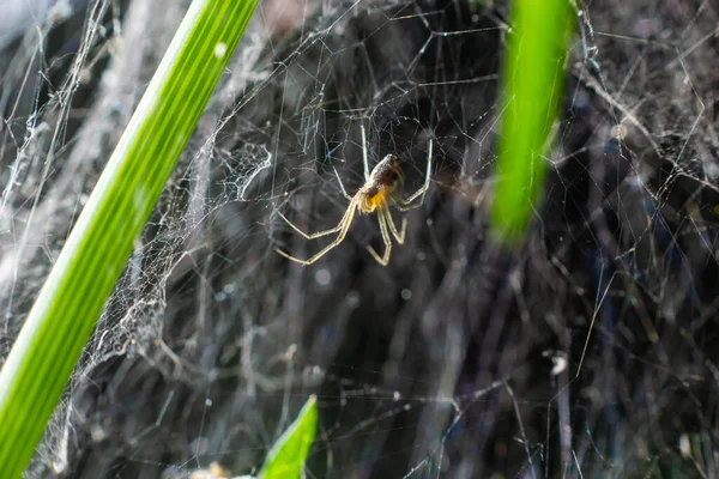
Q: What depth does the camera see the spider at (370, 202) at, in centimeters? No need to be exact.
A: Its depth is about 7 cm.
